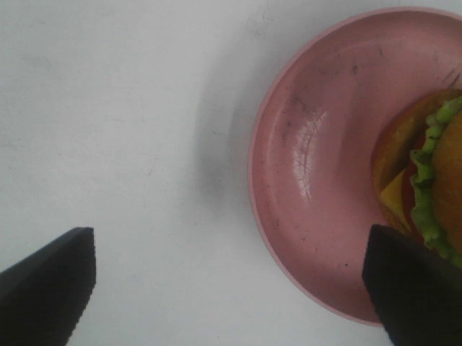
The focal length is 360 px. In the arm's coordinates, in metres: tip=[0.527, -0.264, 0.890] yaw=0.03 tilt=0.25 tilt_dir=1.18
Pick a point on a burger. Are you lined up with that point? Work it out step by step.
Burger: at (427, 181)
Going straight down, the gripper lands at: (206, 177)
Gap right in the image ≈ 0.119 m
Gap up in the image ≈ 0.007 m
Image right, in the arm's axes = (cos(yaw), sin(yaw)) = (cos(0.03), sin(0.03)) = (1.000, 0.030)
Image up, in the arm's axes = (-sin(yaw), cos(yaw)) = (-0.030, 1.000)
Move = gap right × image right + gap up × image up = 0.119 × (1.000, 0.030) + 0.007 × (-0.030, 1.000) = (0.119, 0.011) m
Goal = tip + move = (0.527, -0.264) + (0.119, 0.011) = (0.646, -0.253) m
Length of the move = √(0.119² + 0.011²) = 0.120 m
Lined up (within 0.02 m)? 0.120 ≥ 0.02, so no
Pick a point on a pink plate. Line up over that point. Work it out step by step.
Pink plate: at (310, 144)
Going straight down, the gripper lands at: (206, 177)
Gap right in the image ≈ 0.074 m
Gap up in the image ≈ 0.023 m
Image right, in the arm's axes = (cos(yaw), sin(yaw)) = (cos(0.03), sin(0.03)) = (1.000, 0.030)
Image up, in the arm's axes = (-sin(yaw), cos(yaw)) = (-0.030, 1.000)
Move = gap right × image right + gap up × image up = 0.074 × (1.000, 0.030) + 0.023 × (-0.030, 1.000) = (0.073, 0.025) m
Goal = tip + move = (0.527, -0.264) + (0.073, 0.025) = (0.600, -0.239) m
Length of the move = √(0.073² + 0.025²) = 0.077 m
Already lined up (within 0.02 m)? 0.077 ≥ 0.02, so no
